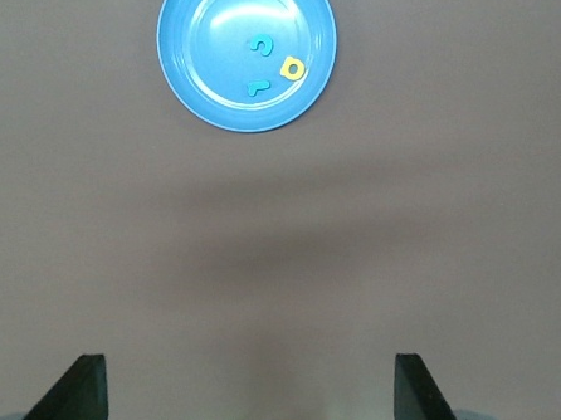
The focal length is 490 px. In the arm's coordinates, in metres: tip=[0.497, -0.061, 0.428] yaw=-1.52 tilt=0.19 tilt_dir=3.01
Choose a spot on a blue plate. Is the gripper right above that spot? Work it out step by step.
Blue plate: at (247, 39)
Spot straight below the gripper: (286, 131)
Error right in the image ≈ -0.043 m
Error up in the image ≈ 0.107 m
Image right, in the arm's axes = (cos(yaw), sin(yaw)) = (cos(-1.52), sin(-1.52)) = (0.051, -0.999)
Image up, in the arm's axes = (-sin(yaw), cos(yaw)) = (0.999, 0.051)
Move = error right × image right + error up × image up = -0.043 × (0.051, -0.999) + 0.107 × (0.999, 0.051) = (0.105, 0.048) m
New position = tip + move = (0.497, -0.061) + (0.105, 0.048) = (0.602, -0.013) m
Distance to move = √(0.105² + 0.048²) = 0.115 m
Lined up (within 0.02 m)? 0.115 ≥ 0.02, so no
